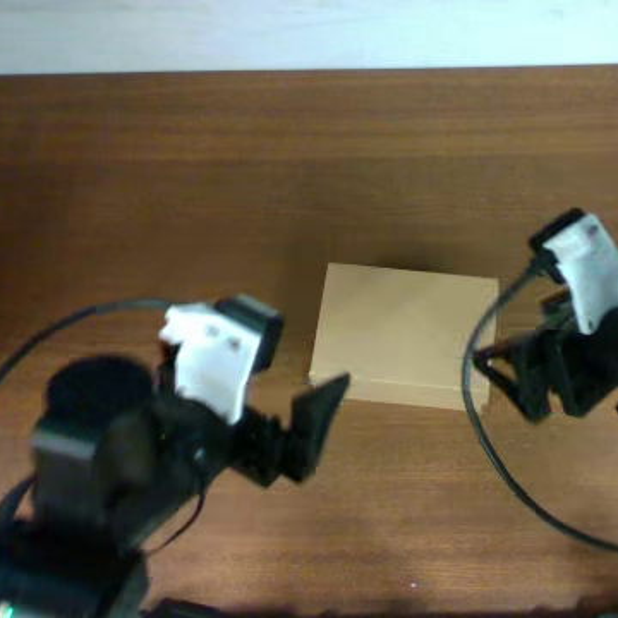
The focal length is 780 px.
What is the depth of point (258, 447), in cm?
53.2
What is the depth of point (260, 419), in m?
0.521
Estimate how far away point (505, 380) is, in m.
0.589
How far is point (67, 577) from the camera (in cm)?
41.6
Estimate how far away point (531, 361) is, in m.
0.538
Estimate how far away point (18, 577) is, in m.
0.414
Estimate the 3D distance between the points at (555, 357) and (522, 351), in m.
0.023
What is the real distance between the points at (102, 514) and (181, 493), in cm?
7.2
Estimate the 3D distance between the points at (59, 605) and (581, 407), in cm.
33.9
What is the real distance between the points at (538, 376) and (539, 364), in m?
0.008
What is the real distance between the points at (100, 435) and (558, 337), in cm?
29.0
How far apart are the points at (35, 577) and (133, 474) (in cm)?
7.0
